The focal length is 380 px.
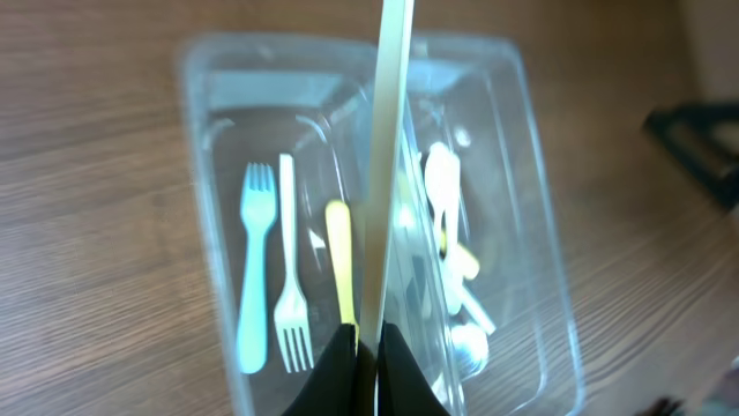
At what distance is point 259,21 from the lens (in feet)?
1.042

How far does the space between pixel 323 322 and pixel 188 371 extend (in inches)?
4.15

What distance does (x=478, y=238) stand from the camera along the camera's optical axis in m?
0.407

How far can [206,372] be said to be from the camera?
0.892 ft

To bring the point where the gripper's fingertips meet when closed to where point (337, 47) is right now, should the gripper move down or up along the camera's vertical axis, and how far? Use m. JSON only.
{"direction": "up", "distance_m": 0.137}

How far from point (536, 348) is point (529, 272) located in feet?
0.289

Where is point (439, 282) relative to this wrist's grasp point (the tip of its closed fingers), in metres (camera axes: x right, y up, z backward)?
(0.049, -0.018, -0.170)

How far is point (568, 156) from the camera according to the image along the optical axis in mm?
496

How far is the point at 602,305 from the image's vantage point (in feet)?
1.634

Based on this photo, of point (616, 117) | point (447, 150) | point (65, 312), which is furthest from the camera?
point (616, 117)

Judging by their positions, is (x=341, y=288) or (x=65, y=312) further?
(x=341, y=288)

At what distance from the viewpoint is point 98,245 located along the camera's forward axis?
250 millimetres

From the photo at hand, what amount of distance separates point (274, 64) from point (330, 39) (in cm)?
13.4

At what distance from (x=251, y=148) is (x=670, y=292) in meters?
0.658

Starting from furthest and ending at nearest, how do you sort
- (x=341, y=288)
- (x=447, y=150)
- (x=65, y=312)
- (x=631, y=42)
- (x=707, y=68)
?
(x=707, y=68), (x=631, y=42), (x=447, y=150), (x=341, y=288), (x=65, y=312)

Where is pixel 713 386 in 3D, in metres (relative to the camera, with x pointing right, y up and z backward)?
(0.565, -0.293, -0.614)

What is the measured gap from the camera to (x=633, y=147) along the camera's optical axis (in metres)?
0.575

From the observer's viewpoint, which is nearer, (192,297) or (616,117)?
(192,297)

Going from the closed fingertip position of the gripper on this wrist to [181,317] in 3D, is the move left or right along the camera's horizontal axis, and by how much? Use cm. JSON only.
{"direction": "left", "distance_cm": 13.5}

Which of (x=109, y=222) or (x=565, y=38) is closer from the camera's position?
(x=109, y=222)

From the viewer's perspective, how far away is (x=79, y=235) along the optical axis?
245 millimetres

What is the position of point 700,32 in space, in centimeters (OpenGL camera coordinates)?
(64.8, 34.6, -73.0)

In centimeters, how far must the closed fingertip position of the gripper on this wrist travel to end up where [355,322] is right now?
23.8

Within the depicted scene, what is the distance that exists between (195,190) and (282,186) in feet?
0.215

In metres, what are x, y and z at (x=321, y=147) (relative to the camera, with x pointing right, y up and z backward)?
(-0.043, 0.054, -0.331)

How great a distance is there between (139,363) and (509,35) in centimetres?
51.0

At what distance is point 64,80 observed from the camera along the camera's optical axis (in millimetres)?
250
